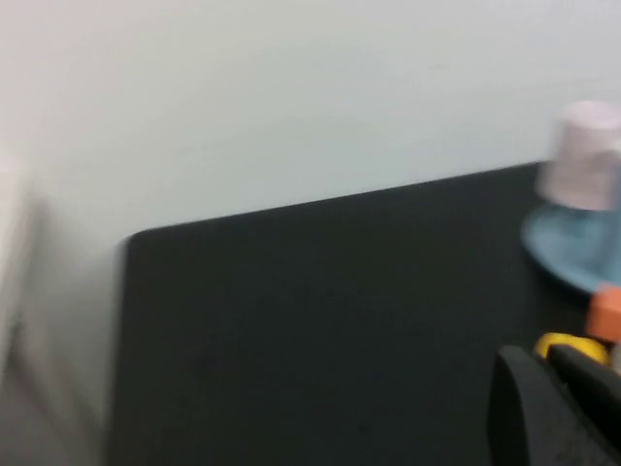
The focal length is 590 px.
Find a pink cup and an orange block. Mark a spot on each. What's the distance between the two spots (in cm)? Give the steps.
Pink cup: pixel (578, 179), depth: about 56.4 cm
Orange block: pixel (604, 313), depth: about 50.3 cm
Offset in the image plane: about 11.9 cm
Depth offset = 56.4 - 50.3 = 6.1 cm
Distance = sqrt(offset in the image plane^2 + depth offset^2) = sqrt(11.9^2 + 6.1^2) = 13.4 cm
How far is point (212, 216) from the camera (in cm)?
70.6
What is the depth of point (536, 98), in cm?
74.8
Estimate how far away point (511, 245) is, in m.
0.628
